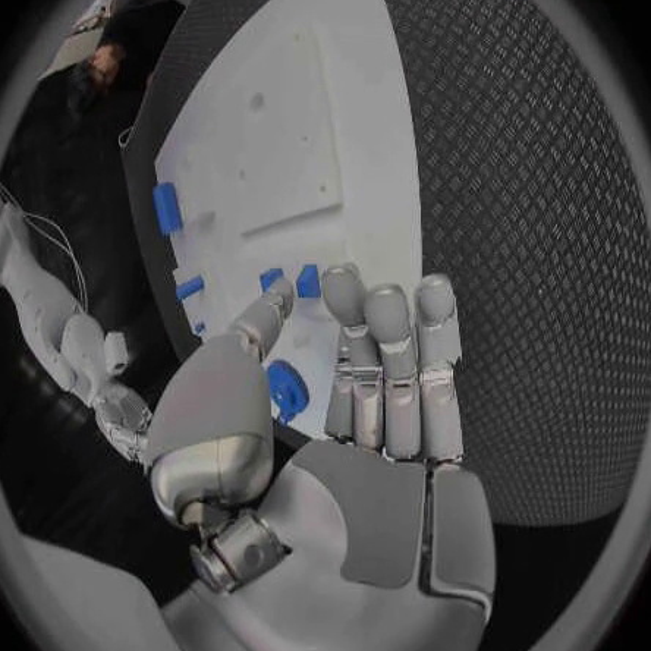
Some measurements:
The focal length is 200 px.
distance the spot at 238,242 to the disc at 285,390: 14 centimetres.
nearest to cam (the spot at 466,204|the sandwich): No sandwich in this image.
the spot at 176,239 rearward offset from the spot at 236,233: 8 centimetres.
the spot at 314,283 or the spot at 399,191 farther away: The spot at 314,283.
